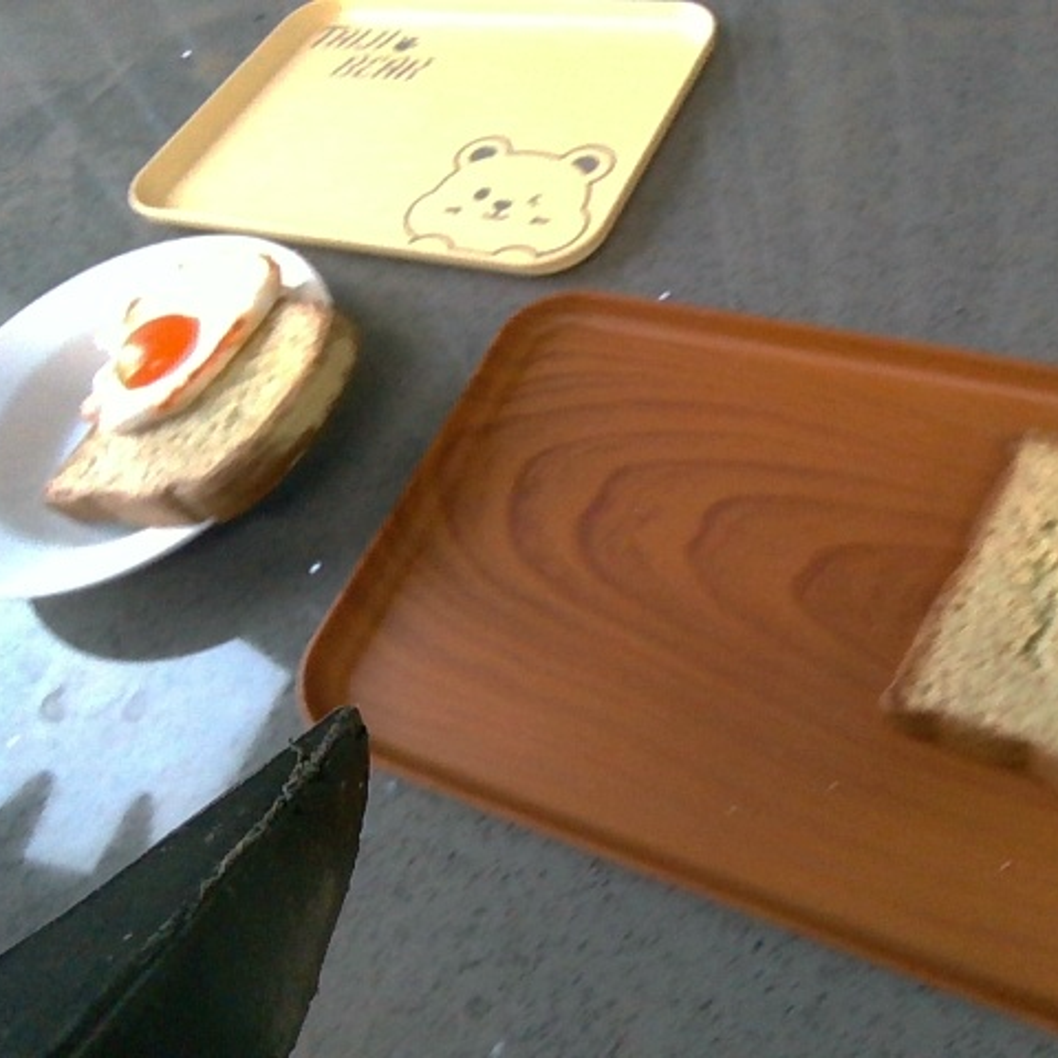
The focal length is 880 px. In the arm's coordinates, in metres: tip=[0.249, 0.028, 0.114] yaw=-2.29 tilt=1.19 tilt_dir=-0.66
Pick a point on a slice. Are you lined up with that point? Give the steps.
Slice: pixel (210, 461)
Where the gripper would land if lowered straight down: (770, 1023)
Gap right in the image ≈ -0.191 m
Gap up in the image ≈ 0.174 m
Image right, in the arm's axes = (cos(yaw), sin(yaw)) = (cos(-2.29), sin(-2.29)) = (-0.659, -0.752)
Image up, in the arm's axes = (-sin(yaw), cos(yaw)) = (0.752, -0.659)
Move = gap right × image right + gap up × image up = -0.191 × (-0.659, -0.752) + 0.174 × (0.752, -0.659) = (0.257, 0.029) m
New position = tip + move = (0.249, 0.028) + (0.257, 0.029) = (0.506, 0.057) m
Distance to move = √(0.257² + 0.029²) = 0.259 m
Lined up (within 0.02 m)? 0.259 ≥ 0.02, so no
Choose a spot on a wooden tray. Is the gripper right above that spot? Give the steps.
Wooden tray: pixel (622, 627)
Where the gripper would land if lowered straight down: (770, 1023)
Gap right in the image ≈ -0.044 m
Gap up in the image ≈ 0.126 m
Image right, in the arm's axes = (cos(yaw), sin(yaw)) = (cos(-2.29), sin(-2.29)) = (-0.659, -0.752)
Image up, in the arm's axes = (-sin(yaw), cos(yaw)) = (0.752, -0.659)
Move = gap right × image right + gap up × image up = -0.044 × (-0.659, -0.752) + 0.126 × (0.752, -0.659) = (0.124, -0.050) m
New position = tip + move = (0.249, 0.028) + (0.124, -0.050) = (0.373, -0.022) m
Distance to move = √(0.124² + (-0.050)²) = 0.134 m
Lined up (within 0.02 m)? 0.134 ≥ 0.02, so no
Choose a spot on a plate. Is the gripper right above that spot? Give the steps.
Plate: pixel (25, 384)
Where the gripper would land if lowered straight down: (770, 1023)
Gap right in the image ≈ -0.333 m
Gap up in the image ≈ 0.264 m
Image right, in the arm's axes = (cos(yaw), sin(yaw)) = (cos(-2.29), sin(-2.29)) = (-0.659, -0.752)
Image up, in the arm's axes = (-sin(yaw), cos(yaw)) = (0.752, -0.659)
Move = gap right × image right + gap up × image up = -0.333 × (-0.659, -0.752) + 0.264 × (0.752, -0.659) = (0.418, 0.076) m
New position = tip + move = (0.249, 0.028) + (0.418, 0.076) = (0.667, 0.104) m
Distance to move = √(0.418² + 0.076²) = 0.425 m
Lined up (within 0.02 m)? 0.425 ≥ 0.02, so no
